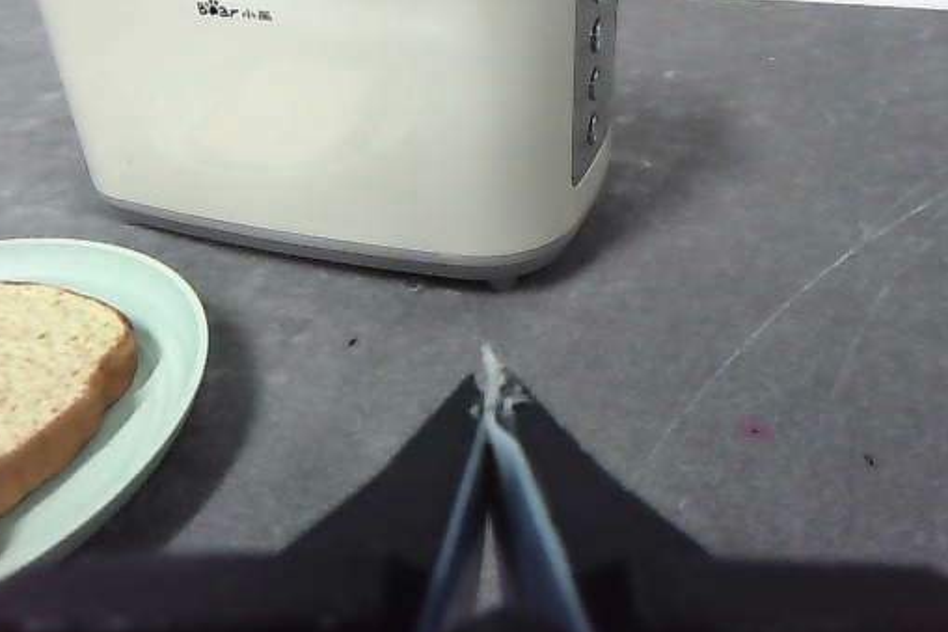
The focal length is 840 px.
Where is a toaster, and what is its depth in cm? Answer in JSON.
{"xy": [334, 28], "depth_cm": 30.9}
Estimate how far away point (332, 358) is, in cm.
33.2
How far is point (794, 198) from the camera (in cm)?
43.0
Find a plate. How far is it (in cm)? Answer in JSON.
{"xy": [101, 468], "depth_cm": 28.2}
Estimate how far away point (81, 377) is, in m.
0.294
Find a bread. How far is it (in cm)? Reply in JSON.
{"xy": [6, 373], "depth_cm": 29.6}
